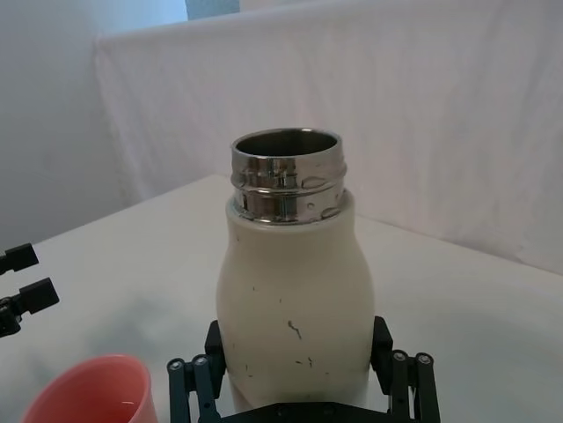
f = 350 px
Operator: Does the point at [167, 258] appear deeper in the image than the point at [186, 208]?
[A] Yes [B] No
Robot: B
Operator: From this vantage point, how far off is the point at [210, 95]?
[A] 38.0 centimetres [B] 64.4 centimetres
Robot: B
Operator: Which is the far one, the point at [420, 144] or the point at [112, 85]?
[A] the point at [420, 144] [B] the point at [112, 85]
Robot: B
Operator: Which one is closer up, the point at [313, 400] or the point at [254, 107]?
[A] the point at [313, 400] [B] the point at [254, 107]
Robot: A
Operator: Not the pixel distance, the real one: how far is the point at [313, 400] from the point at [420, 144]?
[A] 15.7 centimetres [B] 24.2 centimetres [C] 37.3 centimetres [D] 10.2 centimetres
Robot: C
